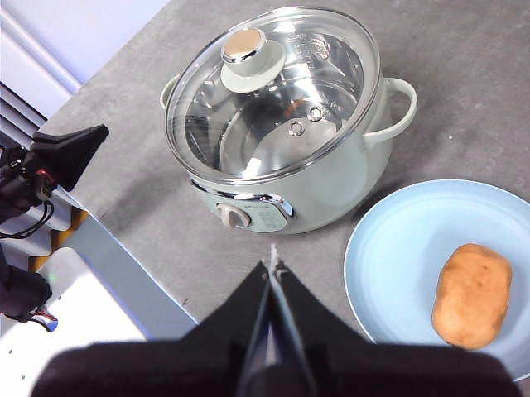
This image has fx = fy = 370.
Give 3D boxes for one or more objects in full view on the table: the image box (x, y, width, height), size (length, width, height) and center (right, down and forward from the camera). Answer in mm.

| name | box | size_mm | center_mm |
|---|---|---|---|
| electric cooking pot | [161, 7, 256, 226] | [264, 232, 193] | [32, -100, 417] |

